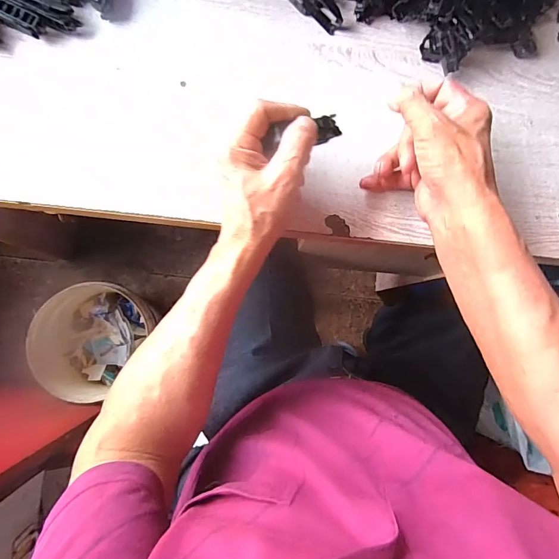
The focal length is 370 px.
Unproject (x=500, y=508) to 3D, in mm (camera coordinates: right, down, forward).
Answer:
(145, 150, 249)

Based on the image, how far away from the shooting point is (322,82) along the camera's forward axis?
0.387m

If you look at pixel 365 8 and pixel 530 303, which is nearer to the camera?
pixel 530 303

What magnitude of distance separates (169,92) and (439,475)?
419 mm

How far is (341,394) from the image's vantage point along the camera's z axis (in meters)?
0.389

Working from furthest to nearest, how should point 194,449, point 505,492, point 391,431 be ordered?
point 194,449, point 391,431, point 505,492

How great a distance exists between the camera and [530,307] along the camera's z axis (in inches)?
10.74

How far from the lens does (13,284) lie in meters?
1.107

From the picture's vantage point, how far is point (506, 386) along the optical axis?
0.998ft

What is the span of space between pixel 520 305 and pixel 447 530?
160mm

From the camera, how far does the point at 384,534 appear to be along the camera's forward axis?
0.696 ft

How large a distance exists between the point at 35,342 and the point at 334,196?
81.4 cm

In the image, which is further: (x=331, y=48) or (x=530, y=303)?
(x=331, y=48)

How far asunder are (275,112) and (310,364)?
1.039ft

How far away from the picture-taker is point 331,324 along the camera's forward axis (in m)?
1.139

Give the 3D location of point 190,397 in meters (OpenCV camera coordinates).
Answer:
(-0.077, 0.102, 0.329)

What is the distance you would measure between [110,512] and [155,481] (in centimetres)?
5.1

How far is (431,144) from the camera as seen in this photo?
0.285m

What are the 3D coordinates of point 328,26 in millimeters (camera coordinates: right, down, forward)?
(52, -266, 387)

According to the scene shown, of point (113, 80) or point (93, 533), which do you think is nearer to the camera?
point (93, 533)

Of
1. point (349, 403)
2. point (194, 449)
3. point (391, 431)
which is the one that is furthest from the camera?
point (194, 449)

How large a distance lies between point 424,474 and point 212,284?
0.221m

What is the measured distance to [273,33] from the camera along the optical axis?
0.384 meters
